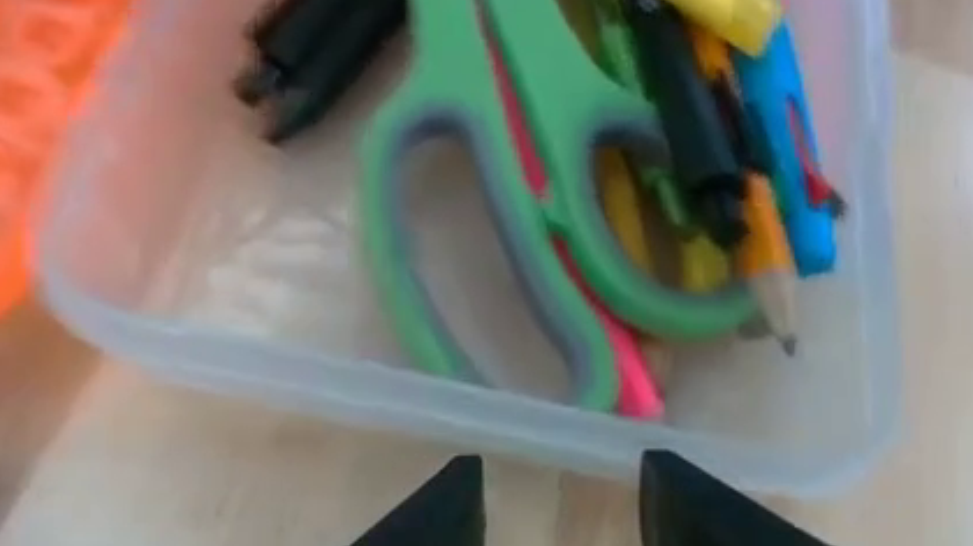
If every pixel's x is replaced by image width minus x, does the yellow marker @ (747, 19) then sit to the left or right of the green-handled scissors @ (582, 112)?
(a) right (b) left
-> b
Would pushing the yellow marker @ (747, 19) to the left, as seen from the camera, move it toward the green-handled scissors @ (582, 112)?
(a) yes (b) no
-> a
